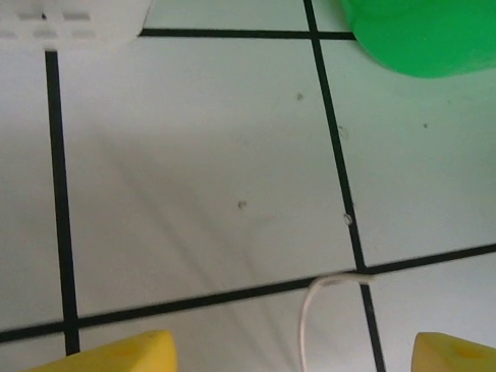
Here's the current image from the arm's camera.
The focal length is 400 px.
Between the white basket at (x=52, y=3) and the image centre, which has the smaller pixel x-coordinate, the object or the centre?
Answer:
the object
If this photo were flipped top to bottom, which half would the part of the white basket at (x=52, y=3) appear in, right or left?
Answer:
left
